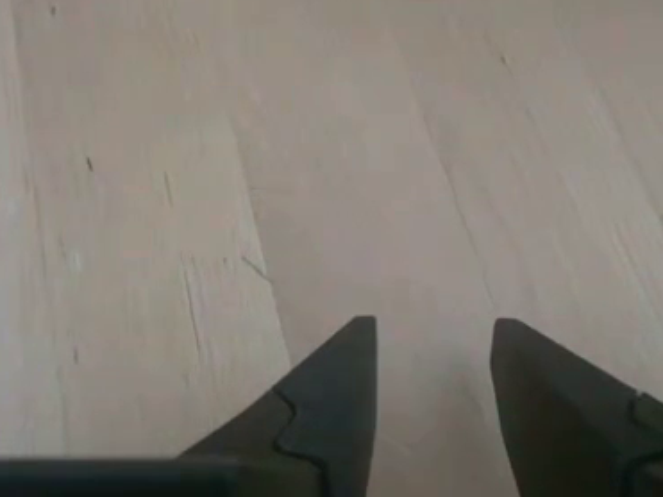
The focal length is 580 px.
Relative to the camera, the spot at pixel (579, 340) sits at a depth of 12.5 cm.
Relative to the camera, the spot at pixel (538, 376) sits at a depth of 7.8 cm.
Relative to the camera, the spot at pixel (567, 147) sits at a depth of 14.1 cm.
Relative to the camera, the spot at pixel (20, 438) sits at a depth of 12.0 cm.
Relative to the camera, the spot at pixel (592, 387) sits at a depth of 7.3 cm.
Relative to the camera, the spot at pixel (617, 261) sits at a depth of 13.1 cm.
